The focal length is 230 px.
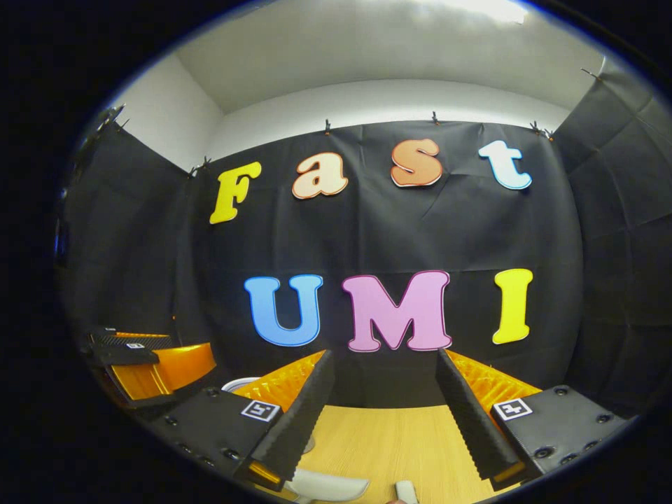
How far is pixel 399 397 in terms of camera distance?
42.2cm

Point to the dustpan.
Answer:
(330, 484)

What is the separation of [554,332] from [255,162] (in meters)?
1.010

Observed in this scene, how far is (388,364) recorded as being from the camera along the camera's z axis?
43.9 cm

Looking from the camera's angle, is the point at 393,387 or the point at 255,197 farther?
the point at 255,197

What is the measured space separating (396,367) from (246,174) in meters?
0.729

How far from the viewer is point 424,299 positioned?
0.432 metres

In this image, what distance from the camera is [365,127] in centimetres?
54.0

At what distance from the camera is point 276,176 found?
59.0cm

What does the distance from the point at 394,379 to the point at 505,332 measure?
0.289 meters

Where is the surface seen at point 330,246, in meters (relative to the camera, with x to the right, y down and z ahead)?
(-0.012, -0.014, 0.513)

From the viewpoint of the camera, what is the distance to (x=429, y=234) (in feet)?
1.459

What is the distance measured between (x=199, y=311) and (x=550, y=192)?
1.117 metres

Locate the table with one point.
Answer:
[386, 441]

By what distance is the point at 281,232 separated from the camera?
55.7cm

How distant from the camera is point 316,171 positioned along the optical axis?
552mm

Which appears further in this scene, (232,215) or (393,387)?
(232,215)

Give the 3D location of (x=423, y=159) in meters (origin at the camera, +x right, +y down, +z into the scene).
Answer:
(0.203, -0.259, 0.473)

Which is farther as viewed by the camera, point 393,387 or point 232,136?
point 232,136
